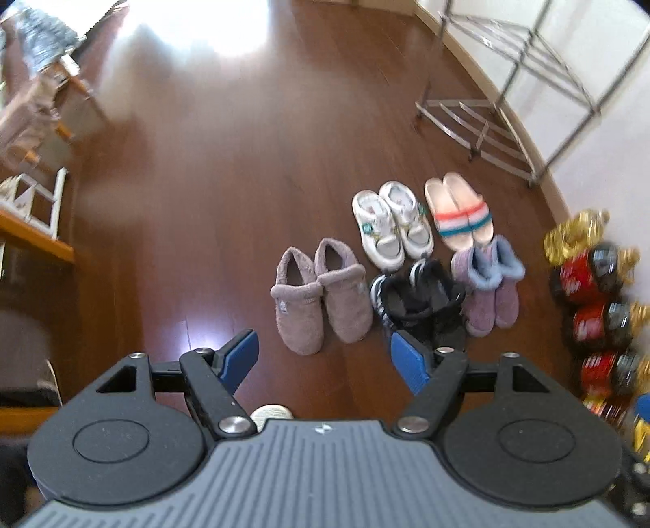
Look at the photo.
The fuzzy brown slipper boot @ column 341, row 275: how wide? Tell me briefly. Around 110 millimetres across.
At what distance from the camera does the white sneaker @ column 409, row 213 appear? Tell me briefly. The depth is 804 millimetres.
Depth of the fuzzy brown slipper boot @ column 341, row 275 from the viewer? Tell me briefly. About 733 millimetres.
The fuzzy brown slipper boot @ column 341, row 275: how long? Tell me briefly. It comes to about 273 millimetres.
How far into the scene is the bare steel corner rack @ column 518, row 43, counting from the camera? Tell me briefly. About 683 millimetres from the camera.
